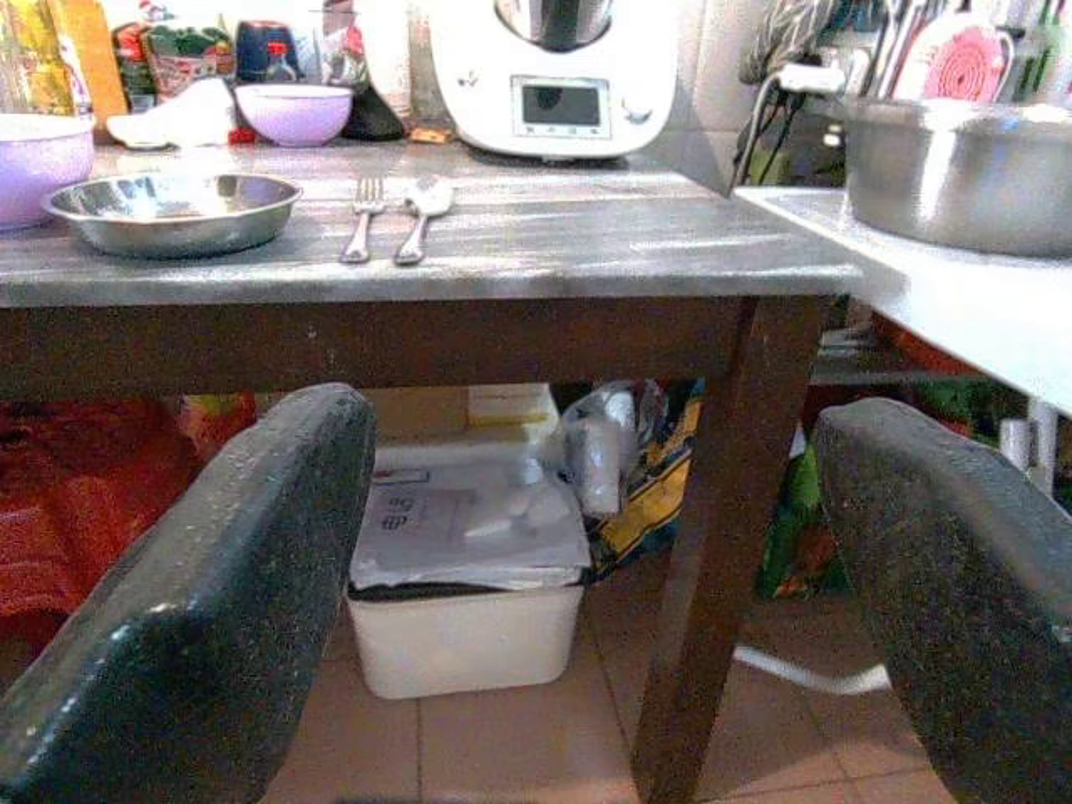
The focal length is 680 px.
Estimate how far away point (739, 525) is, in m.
0.63
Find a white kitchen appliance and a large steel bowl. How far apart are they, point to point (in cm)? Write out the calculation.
White kitchen appliance: pixel (526, 99), depth ≈ 79.9 cm
Large steel bowl: pixel (225, 226), depth ≈ 42.8 cm
Gap across the image ≈ 30.2 cm
Depth gap = 79.9 - 42.8 = 37.1 cm
Total distance = √(gap across the image² + depth gap²) = √(30.2² + 37.1²) = 47.8 cm
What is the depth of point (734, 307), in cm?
52.2
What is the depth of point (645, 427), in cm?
102.0
